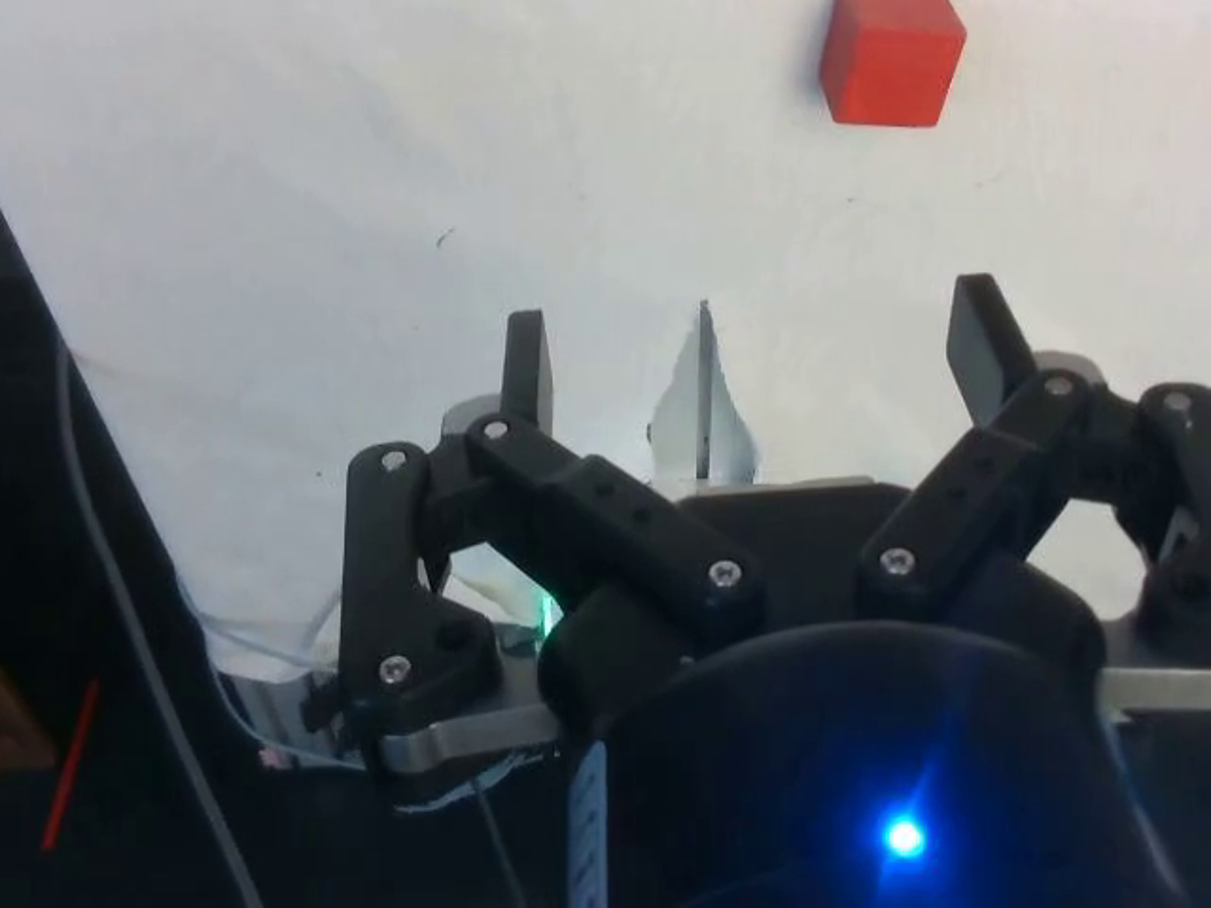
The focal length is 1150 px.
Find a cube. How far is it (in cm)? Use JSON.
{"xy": [892, 57], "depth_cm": 52.2}
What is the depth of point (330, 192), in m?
0.62
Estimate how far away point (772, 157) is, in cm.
61.4
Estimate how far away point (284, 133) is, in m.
0.59
